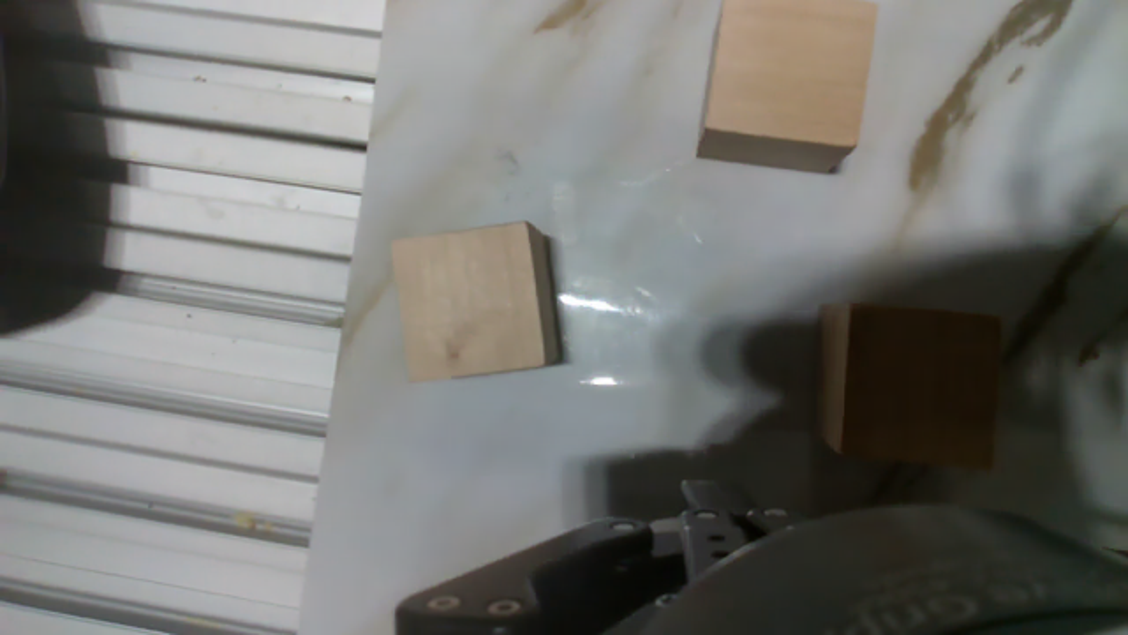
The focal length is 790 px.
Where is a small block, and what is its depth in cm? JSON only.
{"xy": [794, 44], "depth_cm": 26.4}
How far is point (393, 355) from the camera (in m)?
0.322
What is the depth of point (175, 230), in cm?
33.0
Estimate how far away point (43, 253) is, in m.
0.333
